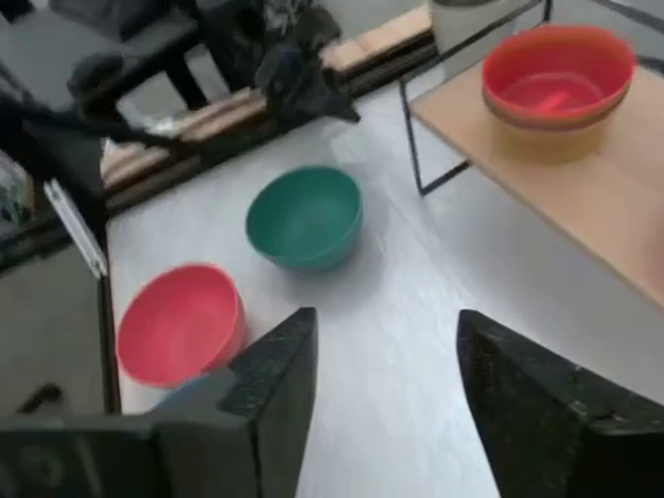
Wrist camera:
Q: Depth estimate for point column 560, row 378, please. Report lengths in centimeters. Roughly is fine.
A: 7
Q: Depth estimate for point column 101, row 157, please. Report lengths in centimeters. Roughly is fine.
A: 81
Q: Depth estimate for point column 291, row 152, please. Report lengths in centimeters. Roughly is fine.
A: 73
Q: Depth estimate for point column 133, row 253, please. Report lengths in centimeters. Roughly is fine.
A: 70
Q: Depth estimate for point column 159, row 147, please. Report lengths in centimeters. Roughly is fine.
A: 68
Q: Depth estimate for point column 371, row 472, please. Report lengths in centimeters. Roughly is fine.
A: 43
